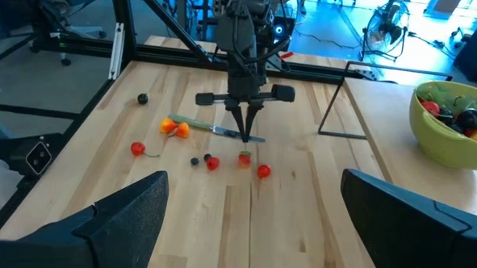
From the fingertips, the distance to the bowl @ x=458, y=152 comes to 0.311 m.
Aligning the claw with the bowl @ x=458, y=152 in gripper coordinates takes 0.245 m to the right and 0.062 m down.
